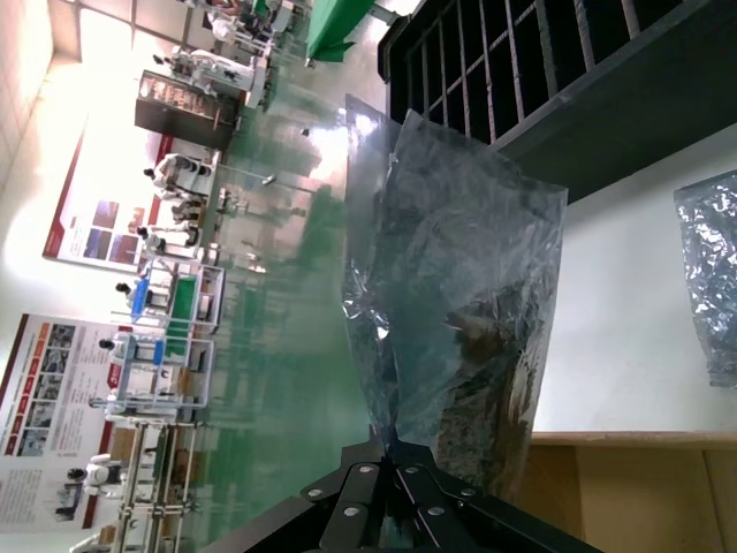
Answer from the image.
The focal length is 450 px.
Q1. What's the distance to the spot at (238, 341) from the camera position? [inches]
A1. 212.4 inches

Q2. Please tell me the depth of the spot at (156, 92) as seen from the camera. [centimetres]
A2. 679.8 centimetres

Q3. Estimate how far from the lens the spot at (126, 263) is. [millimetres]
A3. 6985 millimetres

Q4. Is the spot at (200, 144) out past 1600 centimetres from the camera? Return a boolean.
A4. False

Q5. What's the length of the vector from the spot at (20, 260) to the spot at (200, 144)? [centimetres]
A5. 315.5 centimetres

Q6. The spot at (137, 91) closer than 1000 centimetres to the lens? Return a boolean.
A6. True

